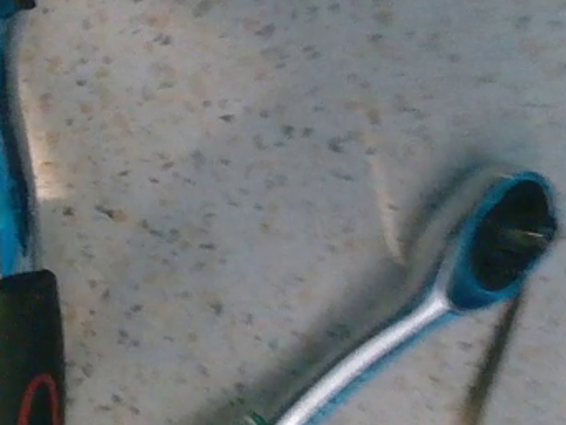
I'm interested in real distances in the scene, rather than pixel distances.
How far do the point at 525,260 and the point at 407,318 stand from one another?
31mm

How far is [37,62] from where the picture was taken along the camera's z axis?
0.417ft

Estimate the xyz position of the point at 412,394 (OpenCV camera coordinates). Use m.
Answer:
(0.034, 0.048, 0.171)

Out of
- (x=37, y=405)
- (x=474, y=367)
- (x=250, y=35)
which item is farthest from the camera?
(x=474, y=367)

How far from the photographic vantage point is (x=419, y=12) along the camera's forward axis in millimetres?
156

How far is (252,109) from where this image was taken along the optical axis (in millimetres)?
145

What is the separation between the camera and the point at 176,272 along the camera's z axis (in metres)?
0.143

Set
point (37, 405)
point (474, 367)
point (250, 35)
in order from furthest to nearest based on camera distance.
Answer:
point (474, 367)
point (250, 35)
point (37, 405)

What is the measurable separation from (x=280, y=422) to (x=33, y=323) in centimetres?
6.4

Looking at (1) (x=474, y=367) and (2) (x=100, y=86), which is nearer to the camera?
(2) (x=100, y=86)

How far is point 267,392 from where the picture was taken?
156mm

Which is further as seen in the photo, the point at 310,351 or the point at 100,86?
the point at 310,351

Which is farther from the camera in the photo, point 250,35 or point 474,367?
point 474,367

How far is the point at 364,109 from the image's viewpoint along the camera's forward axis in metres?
0.154

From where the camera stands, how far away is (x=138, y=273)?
0.460 ft

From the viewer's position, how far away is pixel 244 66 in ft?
0.468

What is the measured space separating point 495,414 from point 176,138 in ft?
0.386

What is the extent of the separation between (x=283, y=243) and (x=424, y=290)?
34 mm

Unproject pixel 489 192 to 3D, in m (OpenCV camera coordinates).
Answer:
(0.047, -0.004, 0.152)

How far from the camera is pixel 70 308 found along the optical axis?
5.35 inches

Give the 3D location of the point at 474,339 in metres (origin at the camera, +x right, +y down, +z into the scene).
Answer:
(0.051, 0.034, 0.175)

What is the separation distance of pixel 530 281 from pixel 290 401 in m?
0.074

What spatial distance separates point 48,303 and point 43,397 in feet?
0.061
